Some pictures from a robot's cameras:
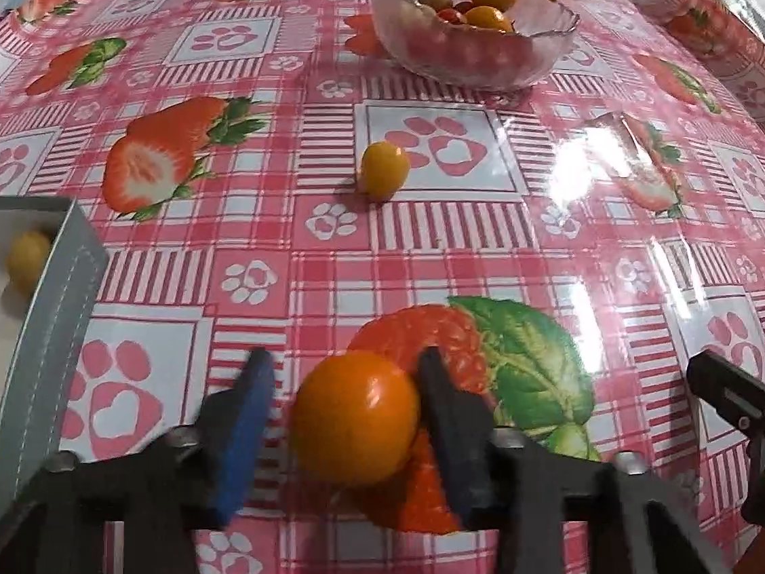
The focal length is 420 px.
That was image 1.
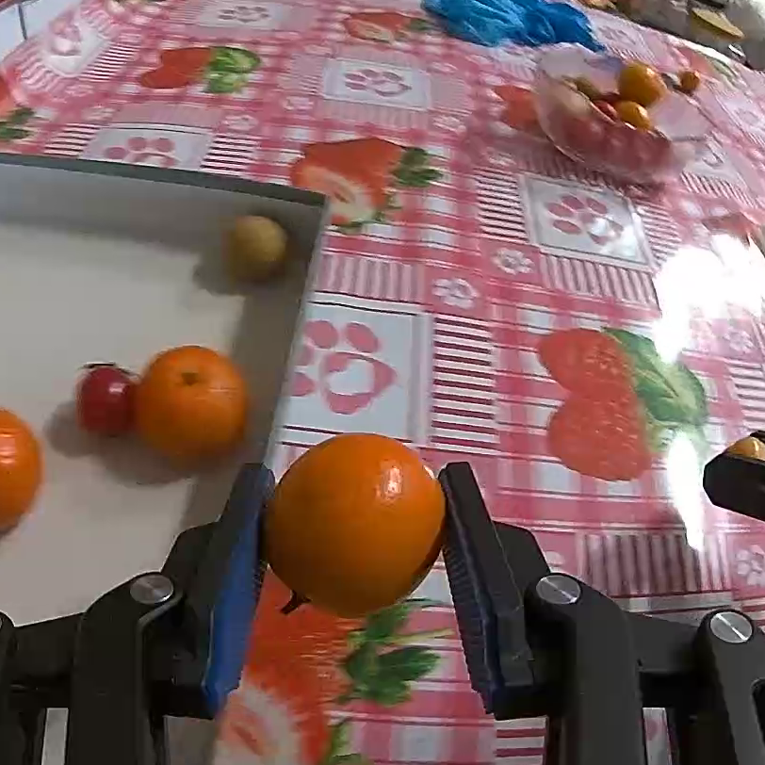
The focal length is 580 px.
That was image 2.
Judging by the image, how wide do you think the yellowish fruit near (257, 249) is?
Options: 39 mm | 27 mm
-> 27 mm
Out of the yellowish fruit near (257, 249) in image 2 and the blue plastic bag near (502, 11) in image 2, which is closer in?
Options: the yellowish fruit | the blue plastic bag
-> the yellowish fruit
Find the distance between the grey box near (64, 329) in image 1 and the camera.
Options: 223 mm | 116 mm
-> 116 mm
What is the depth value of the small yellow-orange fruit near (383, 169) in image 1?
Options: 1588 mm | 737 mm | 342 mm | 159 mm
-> 159 mm
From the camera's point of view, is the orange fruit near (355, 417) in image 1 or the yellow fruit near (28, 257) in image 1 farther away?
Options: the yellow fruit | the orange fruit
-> the yellow fruit
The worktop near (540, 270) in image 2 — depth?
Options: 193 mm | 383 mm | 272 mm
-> 272 mm
